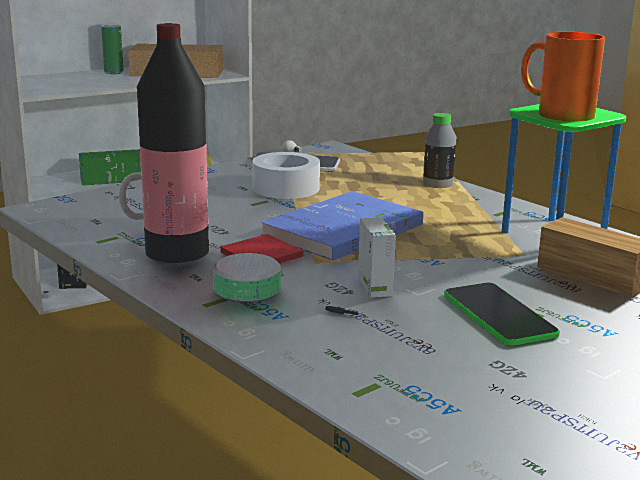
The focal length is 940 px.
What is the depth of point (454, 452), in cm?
85.7
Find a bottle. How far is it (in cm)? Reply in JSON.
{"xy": [439, 153], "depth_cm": 158.1}
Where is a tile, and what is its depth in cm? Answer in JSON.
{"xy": [264, 247], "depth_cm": 130.5}
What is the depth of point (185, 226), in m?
1.256
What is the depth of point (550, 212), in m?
1.452
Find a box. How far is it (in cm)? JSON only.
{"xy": [376, 257], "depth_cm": 115.5}
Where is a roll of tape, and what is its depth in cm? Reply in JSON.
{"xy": [286, 177], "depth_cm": 152.2}
